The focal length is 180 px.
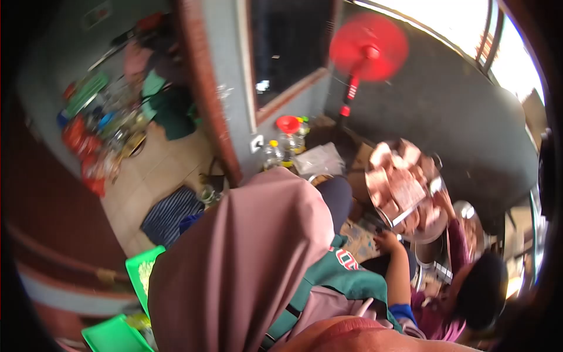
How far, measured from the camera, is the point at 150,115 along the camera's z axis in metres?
1.08

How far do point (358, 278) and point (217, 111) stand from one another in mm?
591

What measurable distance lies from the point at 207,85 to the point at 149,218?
0.87 metres

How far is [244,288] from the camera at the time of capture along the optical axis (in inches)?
4.33

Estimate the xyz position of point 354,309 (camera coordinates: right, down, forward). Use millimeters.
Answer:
(112, 196, 192)

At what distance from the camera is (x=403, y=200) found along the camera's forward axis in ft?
2.16

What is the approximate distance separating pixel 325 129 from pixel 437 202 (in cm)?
82.2

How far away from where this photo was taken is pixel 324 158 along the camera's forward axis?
3.766 ft

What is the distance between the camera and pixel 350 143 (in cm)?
123.8

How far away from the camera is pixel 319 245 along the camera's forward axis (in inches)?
5.05

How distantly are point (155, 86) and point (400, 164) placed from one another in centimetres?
161.6

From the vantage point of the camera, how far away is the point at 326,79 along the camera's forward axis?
1068 mm

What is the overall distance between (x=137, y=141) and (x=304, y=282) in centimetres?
150.5

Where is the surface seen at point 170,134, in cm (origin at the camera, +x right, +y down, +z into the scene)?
(-77.6, -29.2, 113.5)

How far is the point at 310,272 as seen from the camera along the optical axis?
0.21m

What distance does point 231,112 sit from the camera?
24.08 inches

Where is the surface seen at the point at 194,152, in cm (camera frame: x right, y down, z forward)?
(-55.8, -14.8, 112.0)
